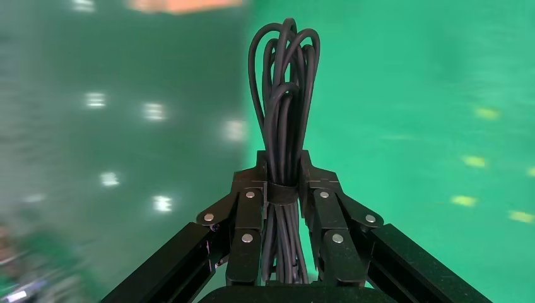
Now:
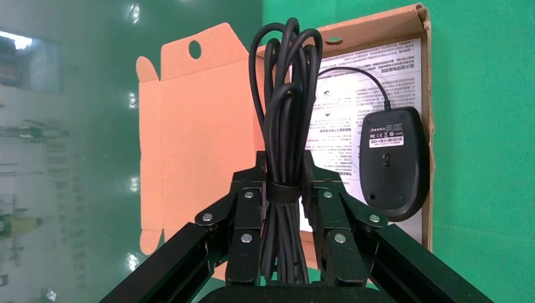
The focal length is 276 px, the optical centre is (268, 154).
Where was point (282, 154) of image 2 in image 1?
moved
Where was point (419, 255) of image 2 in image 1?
on the gripper
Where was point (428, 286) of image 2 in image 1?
on the gripper
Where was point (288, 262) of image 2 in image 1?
moved
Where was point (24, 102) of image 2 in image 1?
out of view
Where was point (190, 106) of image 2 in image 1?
out of view
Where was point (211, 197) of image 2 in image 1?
out of view
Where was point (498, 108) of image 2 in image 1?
out of view
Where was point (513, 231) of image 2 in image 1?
out of view
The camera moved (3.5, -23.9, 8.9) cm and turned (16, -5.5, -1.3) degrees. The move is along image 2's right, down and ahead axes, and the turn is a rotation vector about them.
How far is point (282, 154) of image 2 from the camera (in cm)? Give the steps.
Same point in image 1: it moved, so can't triangulate
Estimated depth ~ 14.8 cm
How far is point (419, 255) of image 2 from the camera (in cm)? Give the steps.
Same point in image 1: it moves with the camera, so can't triangulate
Estimated depth ~ 8.9 cm
